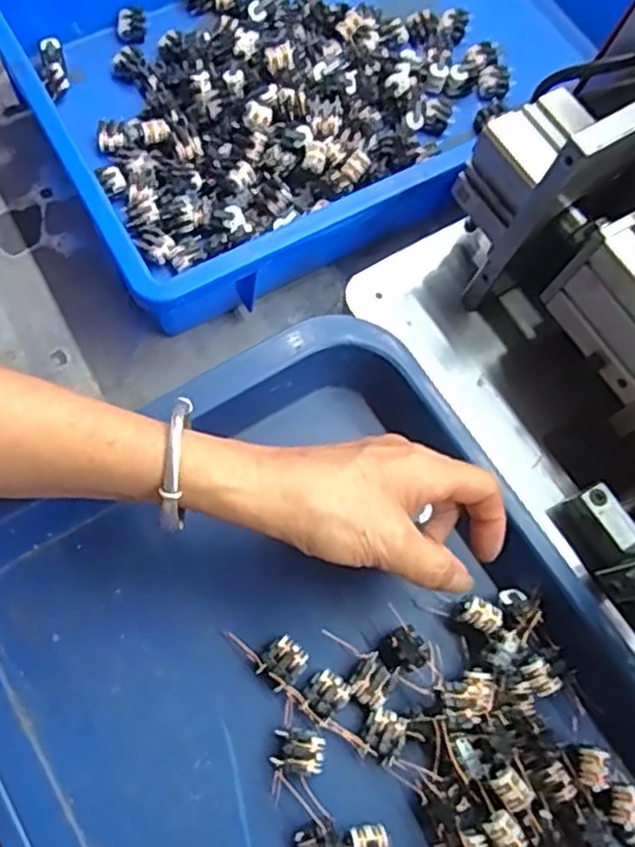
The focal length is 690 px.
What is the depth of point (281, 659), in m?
0.343
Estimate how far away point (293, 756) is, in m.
0.333
